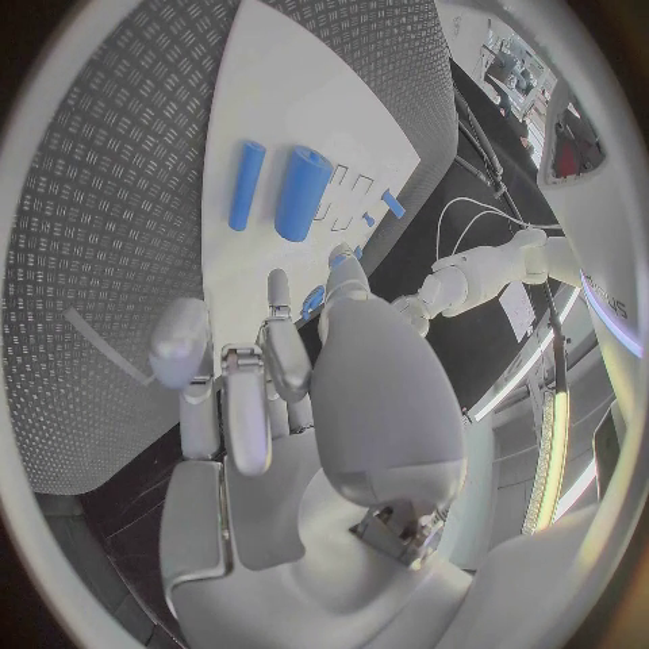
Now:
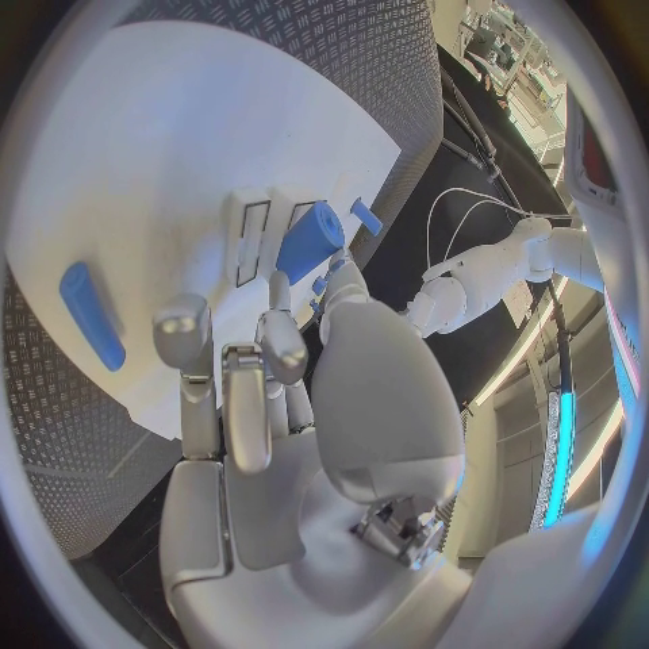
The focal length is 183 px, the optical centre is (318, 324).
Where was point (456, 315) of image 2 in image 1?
[458, 299]
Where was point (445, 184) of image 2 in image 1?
[455, 195]
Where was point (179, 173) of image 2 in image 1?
[312, 133]
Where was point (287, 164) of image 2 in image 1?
[355, 152]
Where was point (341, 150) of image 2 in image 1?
[382, 152]
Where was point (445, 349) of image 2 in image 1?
[449, 353]
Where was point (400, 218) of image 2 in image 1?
[415, 223]
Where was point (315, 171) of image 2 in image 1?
[366, 161]
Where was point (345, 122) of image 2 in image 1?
[387, 134]
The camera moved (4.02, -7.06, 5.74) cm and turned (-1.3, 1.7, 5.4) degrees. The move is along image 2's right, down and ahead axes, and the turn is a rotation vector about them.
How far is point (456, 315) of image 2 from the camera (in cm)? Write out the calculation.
Match in image 1: (458, 299)
Lens distortion: too large to triangulate
Estimated depth ≈ 27.7 cm
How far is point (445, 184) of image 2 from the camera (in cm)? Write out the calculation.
Match in image 1: (455, 195)
Lens distortion: too large to triangulate
Estimated depth ≈ 49.1 cm
